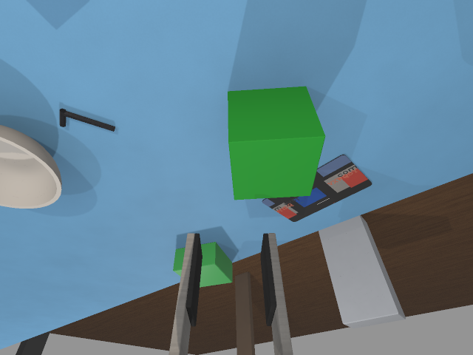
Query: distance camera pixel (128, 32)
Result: Approximately 5.5 inches
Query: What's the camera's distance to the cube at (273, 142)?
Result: Approximately 5.3 inches
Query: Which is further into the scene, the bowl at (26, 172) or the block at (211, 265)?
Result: The block
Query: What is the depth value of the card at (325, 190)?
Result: Approximately 9.5 inches
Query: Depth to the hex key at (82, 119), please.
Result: Approximately 6.9 inches
